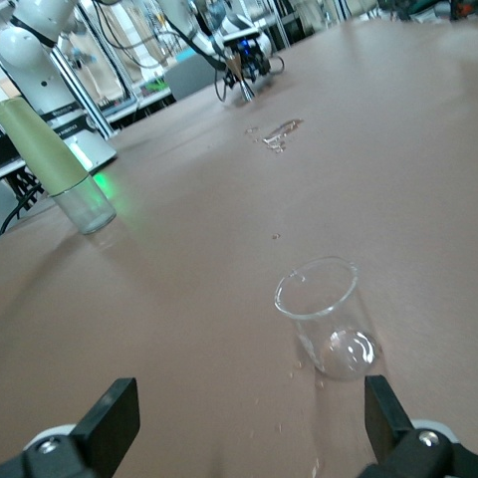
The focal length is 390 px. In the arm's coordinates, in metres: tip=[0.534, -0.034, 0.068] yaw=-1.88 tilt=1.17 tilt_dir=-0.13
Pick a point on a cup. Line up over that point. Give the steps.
Cup: pixel (317, 296)
Going straight down, the gripper lands at: (312, 466)
Offset right in the image ≈ 0.015 m
Offset up in the image ≈ 0.127 m
Image right, in the arm's axes = (cos(yaw), sin(yaw)) = (cos(-1.88), sin(-1.88)) = (-0.304, -0.953)
Image up, in the arm's axes = (-sin(yaw), cos(yaw)) = (0.953, -0.304)
Move = offset right × image right + offset up × image up = 0.015 × (-0.304, -0.953) + 0.127 × (0.953, -0.304) = (0.116, -0.053) m
Goal = tip + move = (0.534, -0.034) + (0.116, -0.053) = (0.650, -0.087) m
Distance to move = √(0.116² + (-0.053)²) = 0.128 m
Lined up before moving (within 0.02 m)? 0.128 ≥ 0.02, so no
